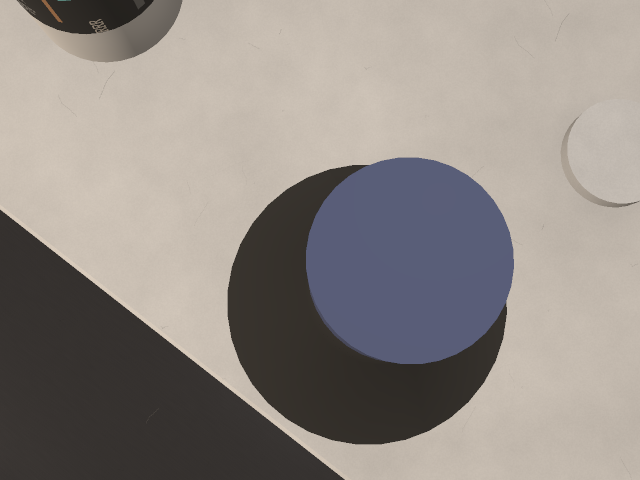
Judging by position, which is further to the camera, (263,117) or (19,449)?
(19,449)

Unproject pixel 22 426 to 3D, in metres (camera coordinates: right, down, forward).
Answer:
(-0.360, 0.226, 1.085)

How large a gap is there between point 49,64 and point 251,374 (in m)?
0.266

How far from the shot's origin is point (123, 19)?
39.9cm

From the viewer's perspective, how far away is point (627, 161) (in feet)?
1.396

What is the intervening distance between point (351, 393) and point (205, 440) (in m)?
0.912

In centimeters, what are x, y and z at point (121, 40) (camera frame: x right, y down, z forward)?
(-9.3, -9.3, 41.9)

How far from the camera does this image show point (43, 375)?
1093 millimetres

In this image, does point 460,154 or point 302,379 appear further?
point 460,154

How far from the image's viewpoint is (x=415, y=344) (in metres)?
0.128

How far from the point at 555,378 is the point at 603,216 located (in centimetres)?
8.2

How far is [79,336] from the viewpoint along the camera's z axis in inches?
43.25

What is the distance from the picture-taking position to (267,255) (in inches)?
8.69

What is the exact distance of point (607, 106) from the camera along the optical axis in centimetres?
42.9

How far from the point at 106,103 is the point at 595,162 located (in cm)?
23.8

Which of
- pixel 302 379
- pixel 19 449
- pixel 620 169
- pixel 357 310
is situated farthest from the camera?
pixel 19 449

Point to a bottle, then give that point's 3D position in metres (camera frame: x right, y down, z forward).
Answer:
(380, 290), at (0.009, 0.007, 0.128)

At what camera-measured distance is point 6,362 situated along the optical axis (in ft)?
3.591
